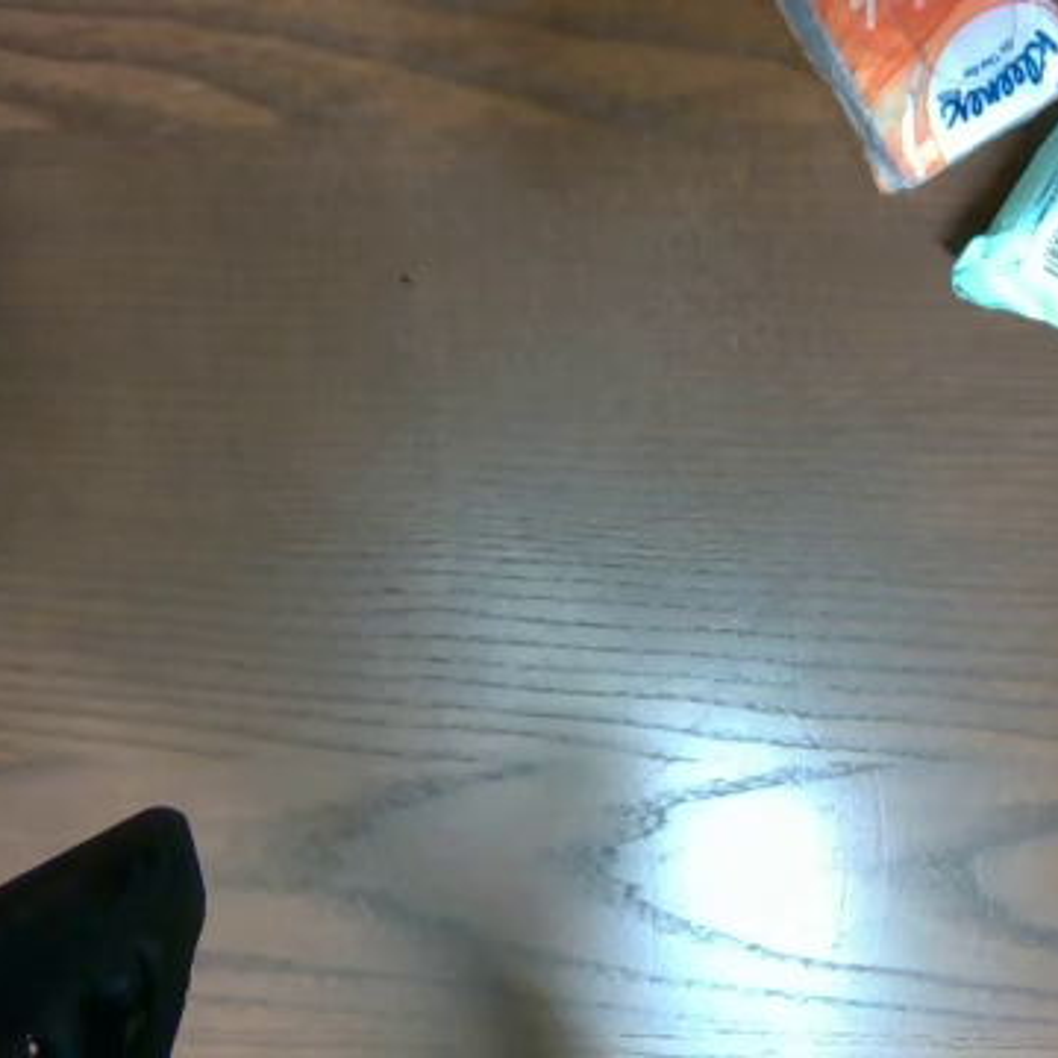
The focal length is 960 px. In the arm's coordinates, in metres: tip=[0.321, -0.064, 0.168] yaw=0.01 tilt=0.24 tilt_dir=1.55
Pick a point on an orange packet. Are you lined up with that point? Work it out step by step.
Orange packet: pixel (941, 69)
Going straight down, the gripper lands at: (644, 514)
Offset right in the picture ≈ 0.065 m
Offset up in the picture ≈ 0.108 m
Picture right, in the arm's axes = (cos(yaw), sin(yaw)) = (cos(0.01), sin(0.01)) = (1.000, 0.010)
Picture up, in the arm's axes = (-sin(yaw), cos(yaw)) = (-0.010, 1.000)
Move = offset right × picture right + offset up × picture up = 0.065 × (1.000, 0.010) + 0.108 × (-0.010, 1.000) = (0.064, 0.109) m
New position = tip + move = (0.321, -0.064) + (0.064, 0.109) = (0.385, 0.045) m
Length of the move = √(0.064² + 0.109²) = 0.126 m
Lined up (within 0.02 m)? 0.126 ≥ 0.02, so no
